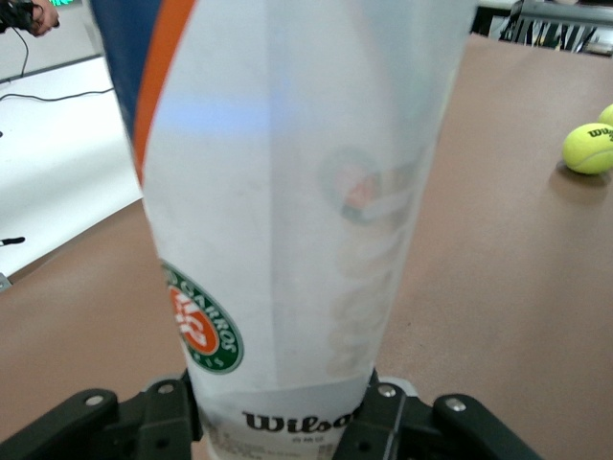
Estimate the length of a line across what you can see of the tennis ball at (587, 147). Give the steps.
Real size ~ 6.9 cm
Edge pixels: (587, 124), (587, 173)
Apparent size = 173 - 124 = 49 px
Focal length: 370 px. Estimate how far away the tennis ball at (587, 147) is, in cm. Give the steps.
Depth = focal length * real size / apparent size = 370 * 6.9 / 49 = 52.1 cm
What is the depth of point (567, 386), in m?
0.30
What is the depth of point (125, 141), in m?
0.64
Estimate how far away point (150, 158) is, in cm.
6.4
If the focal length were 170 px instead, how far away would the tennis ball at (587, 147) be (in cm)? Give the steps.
Depth = focal length * real size / apparent size = 170 * 6.9 / 49 = 23.9 cm
